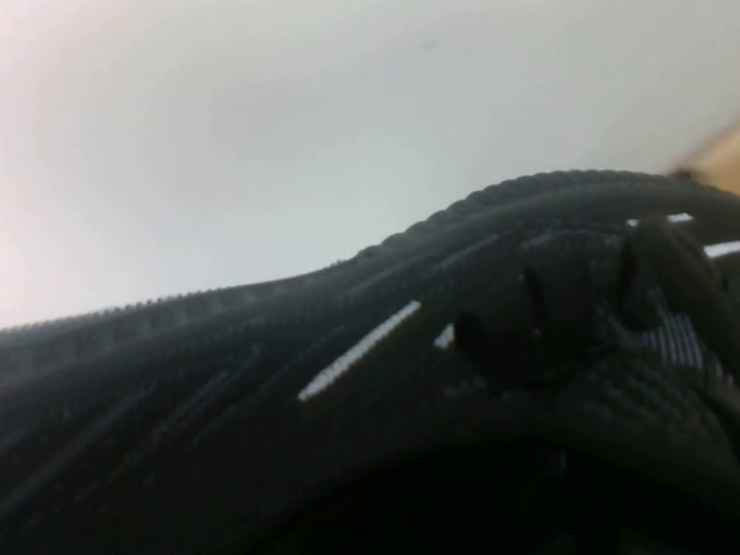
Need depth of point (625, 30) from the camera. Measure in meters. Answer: 0.37 m
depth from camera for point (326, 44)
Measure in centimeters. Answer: 37 cm
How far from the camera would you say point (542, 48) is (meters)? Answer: 0.37 m
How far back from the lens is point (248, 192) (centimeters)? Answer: 36 cm
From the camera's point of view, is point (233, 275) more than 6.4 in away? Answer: yes
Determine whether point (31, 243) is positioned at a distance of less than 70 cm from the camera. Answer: yes
